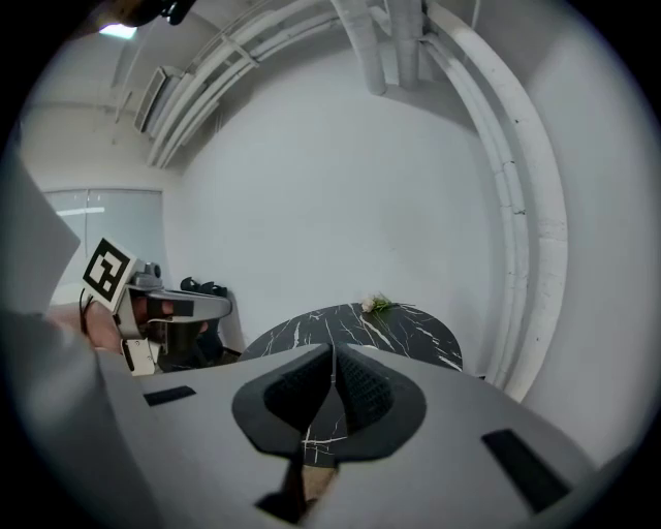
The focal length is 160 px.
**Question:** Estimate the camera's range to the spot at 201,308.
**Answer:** From the viewpoint of this photo, the spot at 201,308 is 15.9 centimeters away.

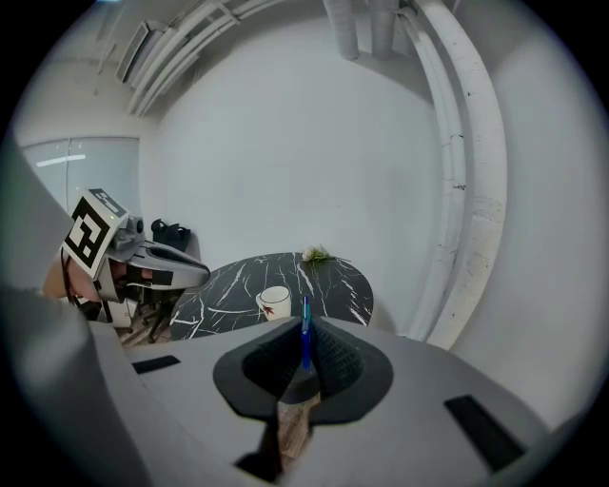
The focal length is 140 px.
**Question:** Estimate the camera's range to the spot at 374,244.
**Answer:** From the viewpoint of this photo, the spot at 374,244 is 83.2 centimeters away.

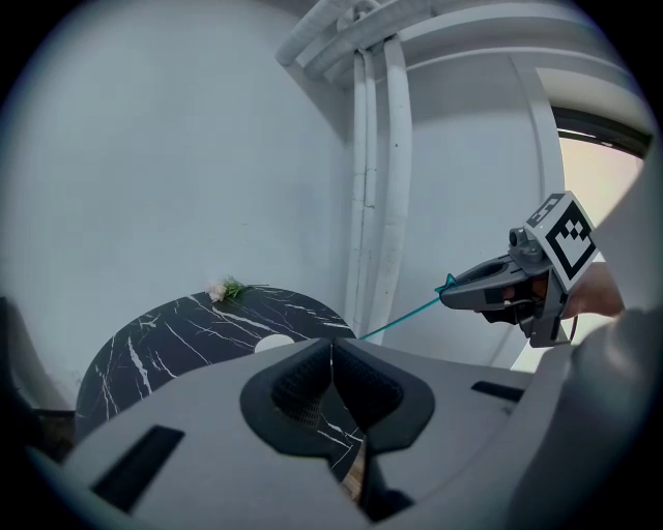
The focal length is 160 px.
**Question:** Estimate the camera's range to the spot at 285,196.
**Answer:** From the viewpoint of this photo, the spot at 285,196 is 81.0 centimeters away.

